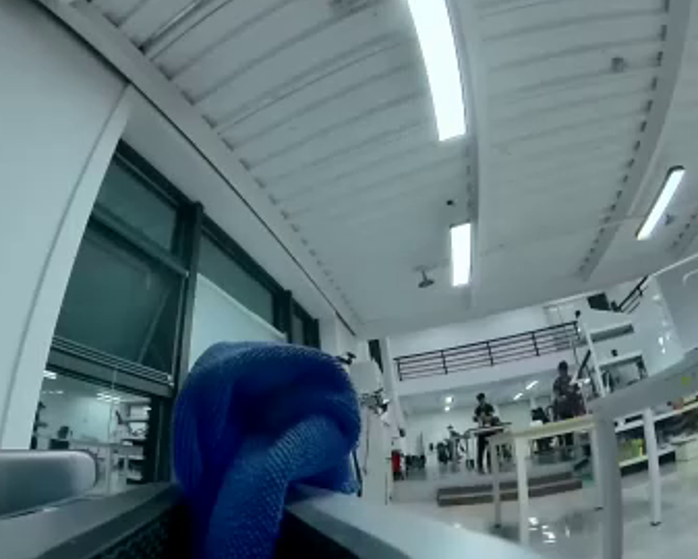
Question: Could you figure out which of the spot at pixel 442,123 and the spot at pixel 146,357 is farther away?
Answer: the spot at pixel 442,123

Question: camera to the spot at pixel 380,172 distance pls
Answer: 9 ft

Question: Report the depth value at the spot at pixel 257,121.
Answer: 7 ft

